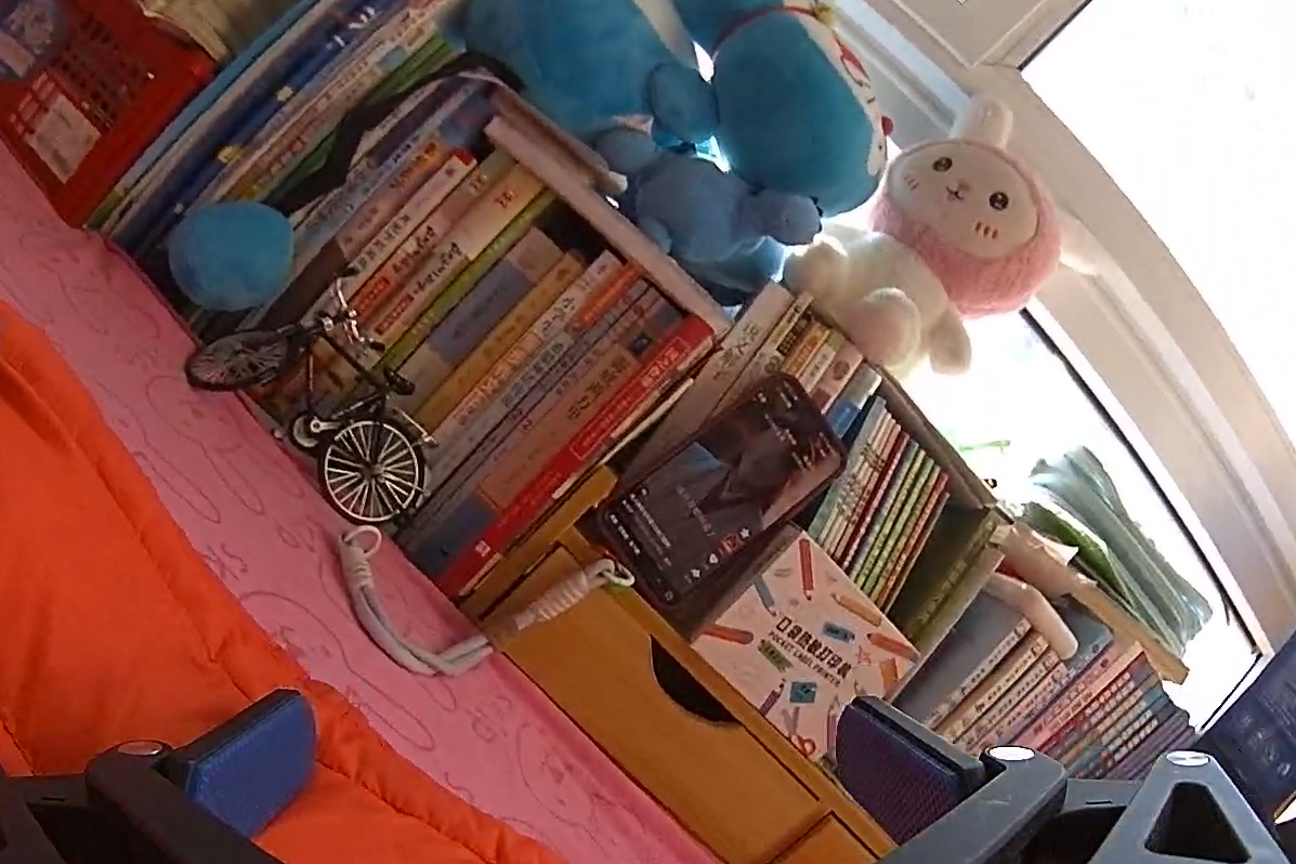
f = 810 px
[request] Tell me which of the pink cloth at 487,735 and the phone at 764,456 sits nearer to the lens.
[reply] In the depth comparison of the pink cloth at 487,735 and the phone at 764,456, the closer one is the pink cloth.
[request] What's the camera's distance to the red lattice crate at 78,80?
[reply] From the viewpoint of this photo, the red lattice crate at 78,80 is 42.9 centimetres away.
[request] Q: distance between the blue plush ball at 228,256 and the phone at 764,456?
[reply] The segment joining the blue plush ball at 228,256 and the phone at 764,456 has a length of 35.2 centimetres.
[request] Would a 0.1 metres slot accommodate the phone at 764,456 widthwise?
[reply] yes
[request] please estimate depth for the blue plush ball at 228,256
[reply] Measured from the camera, the blue plush ball at 228,256 is 43.2 centimetres away.
